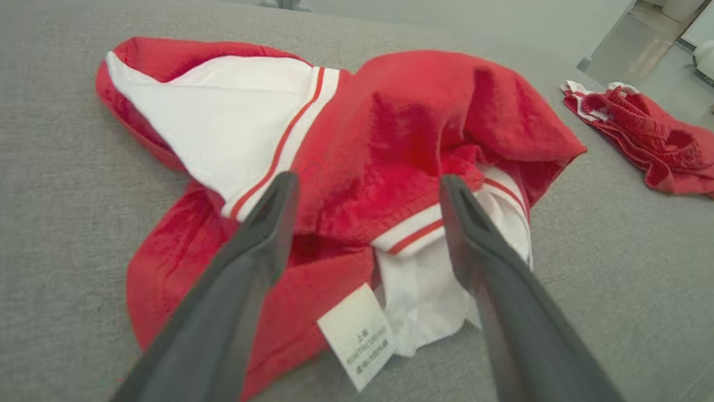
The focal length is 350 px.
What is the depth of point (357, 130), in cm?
15.8
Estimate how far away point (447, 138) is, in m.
0.183
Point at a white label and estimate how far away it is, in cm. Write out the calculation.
Position in the image: (358, 339)
Endpoints: (340, 302), (381, 367)
Size in pixels = sqrt((381 - 340)^2 + (367 - 302)^2) = 77 px
Physical size ≈ 3.2 cm
Distance from the camera = focal length * physical size / size in pixels = 350 * 3.2 / 77 = 14.5 cm
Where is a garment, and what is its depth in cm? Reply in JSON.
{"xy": [400, 127], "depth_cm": 16.4}
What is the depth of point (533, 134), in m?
0.189
